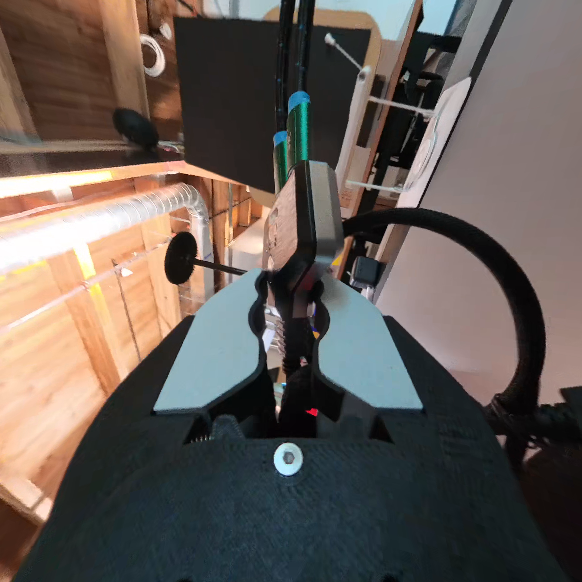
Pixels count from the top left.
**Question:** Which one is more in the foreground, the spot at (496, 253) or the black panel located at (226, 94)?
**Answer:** the spot at (496, 253)

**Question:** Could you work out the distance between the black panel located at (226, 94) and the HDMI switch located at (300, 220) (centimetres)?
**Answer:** around 61.5 cm

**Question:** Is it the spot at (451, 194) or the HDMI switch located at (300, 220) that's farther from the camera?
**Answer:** the spot at (451, 194)

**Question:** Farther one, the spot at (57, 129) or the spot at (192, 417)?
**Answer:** the spot at (57, 129)

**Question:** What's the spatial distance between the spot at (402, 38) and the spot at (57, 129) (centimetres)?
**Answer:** around 283.5 cm

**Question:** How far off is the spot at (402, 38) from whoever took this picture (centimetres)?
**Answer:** around 126.5 cm

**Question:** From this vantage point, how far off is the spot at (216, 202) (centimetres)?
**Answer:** around 494.2 cm

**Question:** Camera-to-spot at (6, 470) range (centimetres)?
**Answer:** around 211.9 cm

